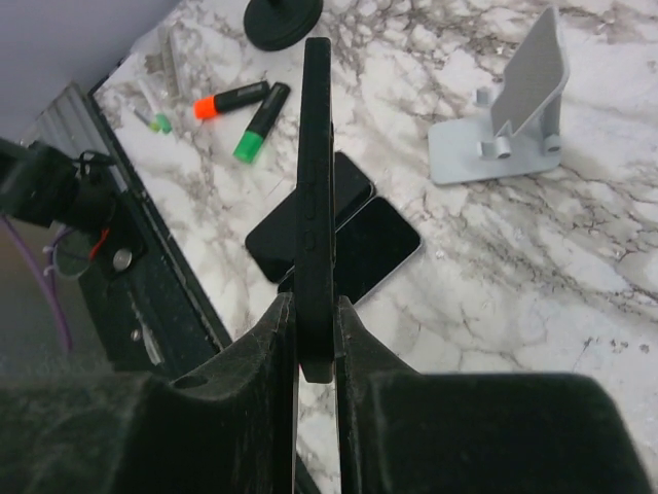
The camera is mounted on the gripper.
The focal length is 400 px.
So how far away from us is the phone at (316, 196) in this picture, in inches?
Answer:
roughly 5.6 inches
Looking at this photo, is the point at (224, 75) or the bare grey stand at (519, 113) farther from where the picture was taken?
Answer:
the point at (224, 75)
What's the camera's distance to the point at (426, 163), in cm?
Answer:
roughly 39.5 centimeters
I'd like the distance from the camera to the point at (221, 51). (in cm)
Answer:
roughly 55.5 centimeters
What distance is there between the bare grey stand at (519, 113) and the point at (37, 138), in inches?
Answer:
roughly 29.2 inches
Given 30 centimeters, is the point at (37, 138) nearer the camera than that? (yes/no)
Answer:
no
